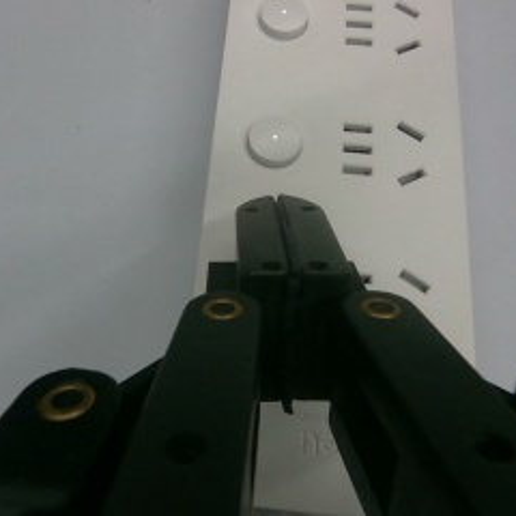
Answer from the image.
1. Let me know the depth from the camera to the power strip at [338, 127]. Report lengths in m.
The depth is 0.129 m.
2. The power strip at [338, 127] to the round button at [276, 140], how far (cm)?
That's roughly 1.8 cm.
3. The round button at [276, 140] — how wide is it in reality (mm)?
15 mm, roughly.
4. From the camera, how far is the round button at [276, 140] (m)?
The round button at [276, 140] sits about 0.126 m away.
